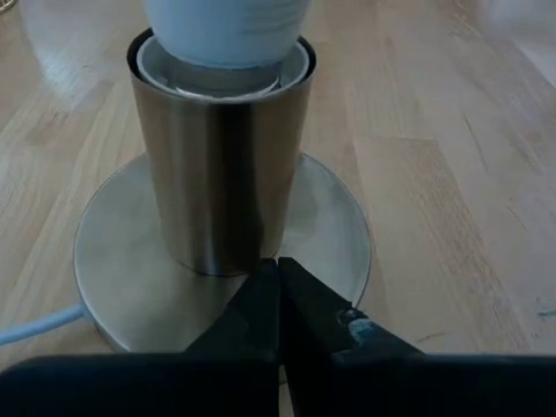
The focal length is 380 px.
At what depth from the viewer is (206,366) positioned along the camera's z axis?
34mm

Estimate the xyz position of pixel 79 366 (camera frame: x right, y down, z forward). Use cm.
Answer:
(-1.9, 1.5, 3.3)

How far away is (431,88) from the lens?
0.232 metres

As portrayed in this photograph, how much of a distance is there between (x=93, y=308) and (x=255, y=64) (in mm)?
90

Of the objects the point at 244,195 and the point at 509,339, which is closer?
the point at 244,195

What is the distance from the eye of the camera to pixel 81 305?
121 millimetres

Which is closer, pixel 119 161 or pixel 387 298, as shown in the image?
pixel 387 298

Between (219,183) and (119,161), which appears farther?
(119,161)

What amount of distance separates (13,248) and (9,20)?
0.214m

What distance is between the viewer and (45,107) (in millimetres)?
193

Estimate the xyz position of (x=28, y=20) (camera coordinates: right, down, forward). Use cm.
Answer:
(-18.0, -13.6, 25.4)

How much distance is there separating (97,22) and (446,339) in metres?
0.288

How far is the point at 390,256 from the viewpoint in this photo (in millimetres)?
148

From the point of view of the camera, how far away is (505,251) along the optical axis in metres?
0.155

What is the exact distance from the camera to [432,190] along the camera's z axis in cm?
17.4

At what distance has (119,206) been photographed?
14.0 centimetres

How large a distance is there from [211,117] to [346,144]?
0.125 meters

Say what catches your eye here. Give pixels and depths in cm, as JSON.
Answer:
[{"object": "socket", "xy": [220, 174], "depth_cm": 9.0}]
